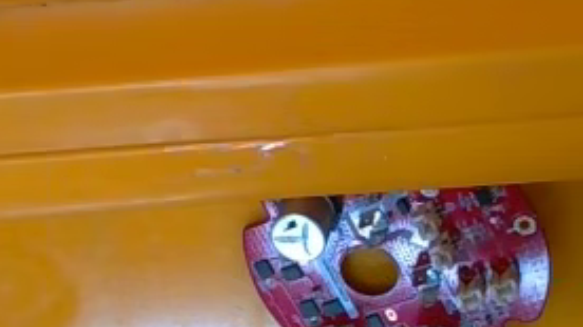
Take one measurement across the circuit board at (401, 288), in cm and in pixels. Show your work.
Actual span ≈ 8.8 cm
Edge pixels: (263, 300), (547, 276)
Span in pixels = √((547 - 263)² + (300 - 276)²) = 285 px
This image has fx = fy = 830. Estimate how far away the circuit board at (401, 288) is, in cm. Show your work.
Depth = focal length × actual span / span in pixels = 830 × 8.8 / 285 = 25.6 cm
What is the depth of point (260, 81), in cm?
17.0
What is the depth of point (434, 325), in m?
0.254
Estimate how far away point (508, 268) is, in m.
0.241
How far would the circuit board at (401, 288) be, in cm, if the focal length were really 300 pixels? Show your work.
Depth = focal length × actual span / span in pixels = 300 × 8.8 / 285 = 9.3 cm
